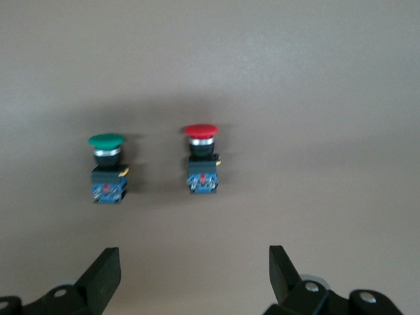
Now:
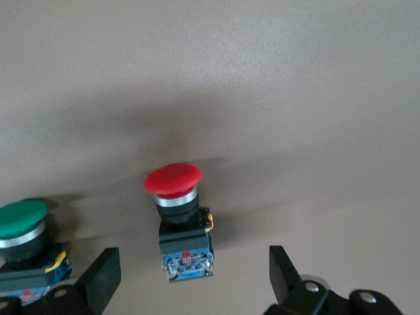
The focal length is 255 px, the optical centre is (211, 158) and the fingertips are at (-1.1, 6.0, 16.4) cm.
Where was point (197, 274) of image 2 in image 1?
[206, 191]
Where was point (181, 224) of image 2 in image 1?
[202, 156]
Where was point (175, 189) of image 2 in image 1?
[201, 134]
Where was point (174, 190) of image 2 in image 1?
[201, 134]
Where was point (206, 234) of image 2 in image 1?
[216, 166]
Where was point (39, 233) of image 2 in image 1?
[117, 153]
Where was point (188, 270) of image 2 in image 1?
[202, 187]
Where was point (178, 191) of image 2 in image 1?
[203, 135]
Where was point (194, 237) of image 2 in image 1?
[208, 166]
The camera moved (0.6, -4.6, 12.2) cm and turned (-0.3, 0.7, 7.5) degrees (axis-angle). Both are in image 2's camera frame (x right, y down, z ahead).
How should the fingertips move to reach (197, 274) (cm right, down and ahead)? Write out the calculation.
In image 1: (206, 191)
Lens distortion: small
Corrected for the turn = (206, 191) rotated by (0.3, -0.7, -7.5) degrees = (207, 190)
Parallax in y = 190 − 274 = -84 px
Pixels from centre = 190 − 158 = 32 px
Depth = (focal length × move down − pixels from centre × move ahead) ÷ parallax = (255 × (-4.6) − 32 × 12.2) ÷ (-84) = (-1173 − 390.4) ÷ (-84) = -1563.4 ÷ (-84) = 18.6 cm
Right of the camera = (x − centre x) × depth ÷ focal length = (197 − 211) × 18.6 ÷ 255 = -1.0 cm
Down from the camera = (y − centre y) × depth ÷ focal length = (274 − 158) × 18.6 ÷ 255 = 8.5 cm
From the fingertips = (right, down, depth) − fingertips = (-1.0, 8.5, 18.6) − (-1.1, 6.0, 16.4) = (0.1, 2.5, 2.2) cm
If I closed now, would that point be between the fingertips? no
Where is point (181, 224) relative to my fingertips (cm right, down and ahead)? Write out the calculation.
In image 1: (202, 156)
Lens distortion: small
Corrected for the turn = (202, 156) rotated by (0.3, -0.7, -7.5) degrees = (199, 156)
Parallax in y = 156 − 224 = -68 px
Pixels from centre = 156 − 158 = -2 px
Depth = (focal length × move down − pixels from centre × move ahead) ÷ parallax = (255 × (-4.6) − (-2) × 12.2) ÷ (-68) = (-1173 − (-24.4)) ÷ (-68) = -1148.6 ÷ (-68) = 16.9 cm
Right of the camera = (x − centre x) × depth ÷ focal length = (181 − 211) × 16.9 ÷ 255 = -2.0 cm
Down from the camera = (y − centre y) × depth ÷ focal length = (224 − 158) × 16.9 ÷ 255 = 4.4 cm
From the fingertips = (right, down, depth) − fingertips = (-2.0, 4.4, 16.9) − (-1.1, 6.0, 16.4) = (-0.9, -1.6, 0.5) cm
If I closed now, would that point be between the fingertips? maybe
